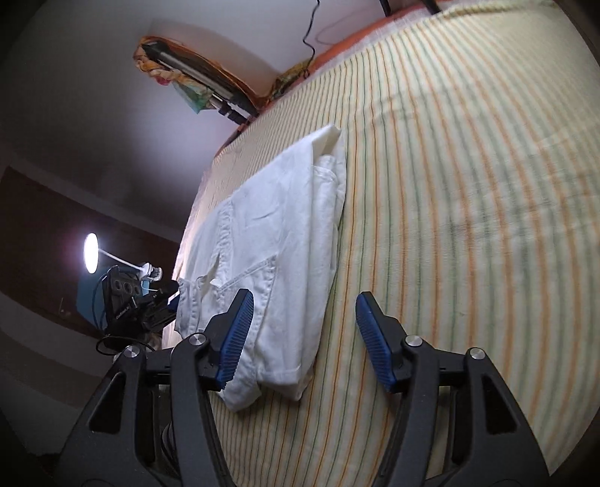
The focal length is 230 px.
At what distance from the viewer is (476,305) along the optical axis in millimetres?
76

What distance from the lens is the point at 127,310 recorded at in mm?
247

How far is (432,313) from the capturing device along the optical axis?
3.57 inches

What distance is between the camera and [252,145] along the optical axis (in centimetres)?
37.4

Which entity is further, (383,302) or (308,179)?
(308,179)

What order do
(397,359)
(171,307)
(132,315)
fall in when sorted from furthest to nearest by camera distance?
(171,307) → (132,315) → (397,359)

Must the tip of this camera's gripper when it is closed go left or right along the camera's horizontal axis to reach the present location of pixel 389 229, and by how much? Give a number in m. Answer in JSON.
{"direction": "right", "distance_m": 0.051}

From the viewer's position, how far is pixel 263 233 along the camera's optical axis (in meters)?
0.172

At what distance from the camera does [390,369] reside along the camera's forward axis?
66 mm

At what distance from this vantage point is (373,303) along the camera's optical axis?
100mm

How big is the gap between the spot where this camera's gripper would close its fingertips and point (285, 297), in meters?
0.011

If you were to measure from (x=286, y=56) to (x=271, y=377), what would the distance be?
1.612 feet

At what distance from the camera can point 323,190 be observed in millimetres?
155

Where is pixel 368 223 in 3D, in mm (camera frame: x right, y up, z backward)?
(42, 8, -141)

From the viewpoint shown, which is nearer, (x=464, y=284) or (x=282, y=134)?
(x=464, y=284)

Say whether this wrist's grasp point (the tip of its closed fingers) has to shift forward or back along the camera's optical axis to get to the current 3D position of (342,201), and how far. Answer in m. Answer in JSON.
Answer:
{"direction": "forward", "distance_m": 0.030}

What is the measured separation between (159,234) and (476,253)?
6.175 feet

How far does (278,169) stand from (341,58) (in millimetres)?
226

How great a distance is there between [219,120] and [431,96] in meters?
0.562

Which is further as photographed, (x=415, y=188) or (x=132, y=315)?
(x=132, y=315)

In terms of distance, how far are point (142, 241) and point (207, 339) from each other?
1769 millimetres

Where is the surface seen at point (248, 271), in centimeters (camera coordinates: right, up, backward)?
(-3.9, -2.6, -16.8)

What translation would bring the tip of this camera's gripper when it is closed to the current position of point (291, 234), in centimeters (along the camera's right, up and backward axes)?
(-0.7, 3.7, -1.8)

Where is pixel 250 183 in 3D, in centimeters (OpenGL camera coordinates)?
(-4.9, 5.1, -22.0)

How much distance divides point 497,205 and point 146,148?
3.120 ft

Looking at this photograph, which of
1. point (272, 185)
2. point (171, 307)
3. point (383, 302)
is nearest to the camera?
point (383, 302)

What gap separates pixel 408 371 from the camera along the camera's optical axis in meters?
0.063
